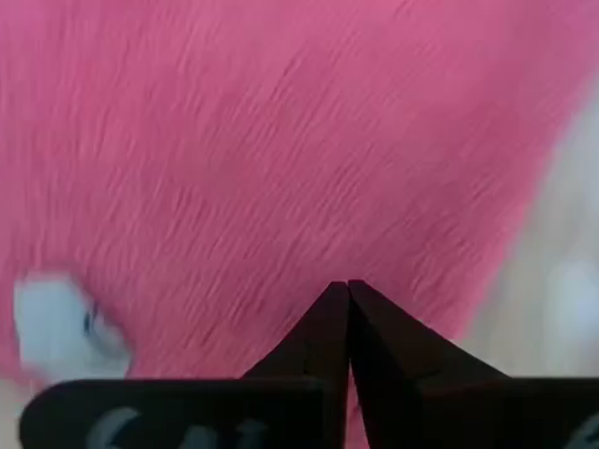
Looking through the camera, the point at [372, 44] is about 116 mm away.
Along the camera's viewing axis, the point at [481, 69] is 123 mm out.
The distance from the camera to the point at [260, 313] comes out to 113 mm.
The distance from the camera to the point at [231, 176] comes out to 110 mm.
